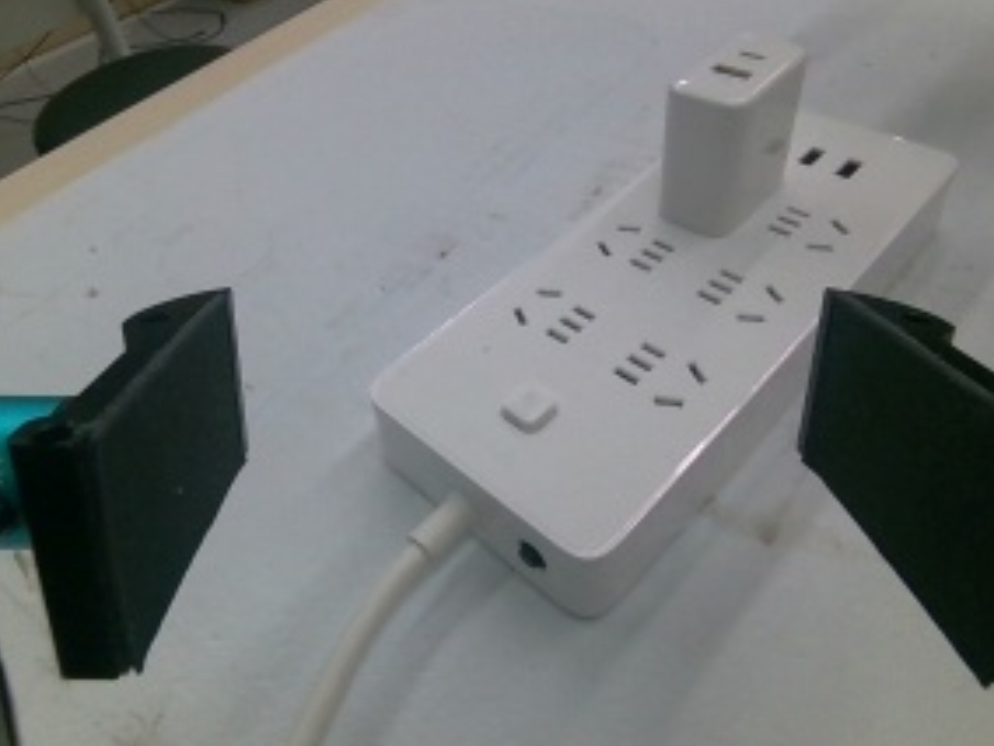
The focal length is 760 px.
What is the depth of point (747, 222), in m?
0.258
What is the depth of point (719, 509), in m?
0.214
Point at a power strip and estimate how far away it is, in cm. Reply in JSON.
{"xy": [586, 404], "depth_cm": 20.8}
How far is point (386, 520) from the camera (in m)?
0.223
